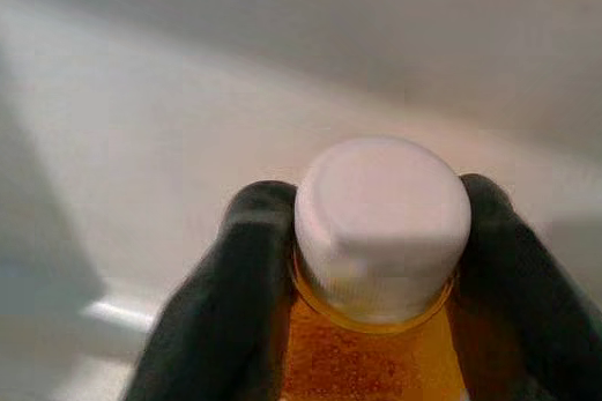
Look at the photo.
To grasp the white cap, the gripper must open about 27 millimeters.
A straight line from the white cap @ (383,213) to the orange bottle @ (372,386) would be 42 millimeters long.
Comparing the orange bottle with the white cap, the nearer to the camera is the white cap.
